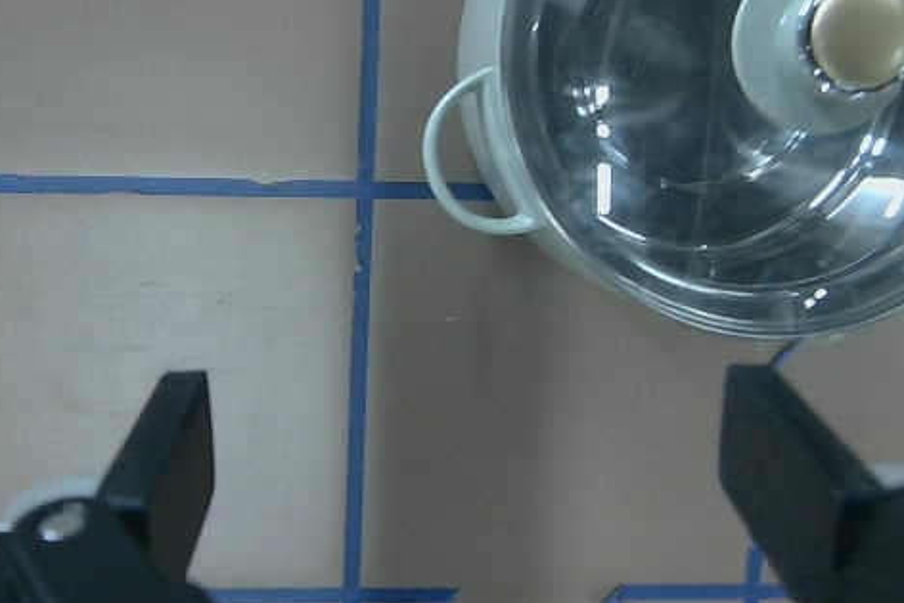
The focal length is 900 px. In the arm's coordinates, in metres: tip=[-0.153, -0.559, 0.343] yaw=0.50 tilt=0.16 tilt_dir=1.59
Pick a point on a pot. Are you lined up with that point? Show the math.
Pot: at (723, 92)
Spot straight below the gripper: (390, 212)
Gap right in the image ≈ 0.162 m
Gap up in the image ≈ 0.062 m
Image right, in the arm's axes = (cos(yaw), sin(yaw)) = (cos(0.50), sin(0.50)) = (0.878, 0.479)
Image up, in the arm's axes = (-sin(yaw), cos(yaw)) = (-0.479, 0.878)
Move = gap right × image right + gap up × image up = 0.162 × (0.878, 0.479) + 0.062 × (-0.479, 0.878) = (0.113, 0.132) m
Target = tip + move = (-0.153, -0.559) + (0.113, 0.132) = (-0.040, -0.427) m
Distance to move = √(0.113² + 0.132²) = 0.174 m
Lined up (within 0.02 m)? 0.174 ≥ 0.02, so no
